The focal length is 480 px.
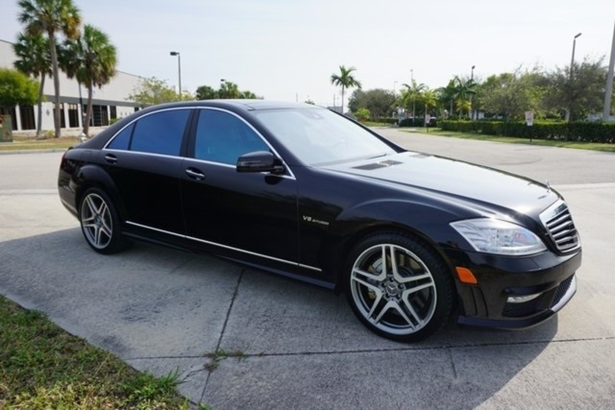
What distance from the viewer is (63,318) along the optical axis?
11.8ft

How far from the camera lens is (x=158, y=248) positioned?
210 inches

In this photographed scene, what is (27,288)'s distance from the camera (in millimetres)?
4199

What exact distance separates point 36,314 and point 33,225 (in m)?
3.38

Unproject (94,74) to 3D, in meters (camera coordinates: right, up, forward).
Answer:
(-14.72, 9.01, 33.12)

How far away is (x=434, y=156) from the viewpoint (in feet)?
15.1

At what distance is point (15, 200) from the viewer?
8289 mm

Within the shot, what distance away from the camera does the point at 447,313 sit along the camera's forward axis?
118 inches

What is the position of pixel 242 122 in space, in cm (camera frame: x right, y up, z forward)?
(-54, 69, 399)

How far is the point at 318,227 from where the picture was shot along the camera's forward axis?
342cm

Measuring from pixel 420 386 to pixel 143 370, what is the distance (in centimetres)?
165

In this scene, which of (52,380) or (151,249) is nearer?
(52,380)

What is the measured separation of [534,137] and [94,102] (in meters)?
45.2

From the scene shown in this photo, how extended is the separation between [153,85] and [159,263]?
42.3 meters

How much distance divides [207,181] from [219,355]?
1.52 meters

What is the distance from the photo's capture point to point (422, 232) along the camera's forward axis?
117 inches

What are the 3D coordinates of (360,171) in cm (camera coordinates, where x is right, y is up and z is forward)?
(39, 25, 355)

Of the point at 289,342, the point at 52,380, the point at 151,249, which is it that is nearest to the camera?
the point at 52,380

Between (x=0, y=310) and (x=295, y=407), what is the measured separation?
8.24 feet

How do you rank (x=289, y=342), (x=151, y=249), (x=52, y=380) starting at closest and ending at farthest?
(x=52, y=380), (x=289, y=342), (x=151, y=249)

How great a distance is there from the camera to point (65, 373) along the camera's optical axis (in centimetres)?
279

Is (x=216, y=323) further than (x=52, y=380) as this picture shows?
Yes

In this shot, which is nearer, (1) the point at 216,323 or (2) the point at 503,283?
(2) the point at 503,283
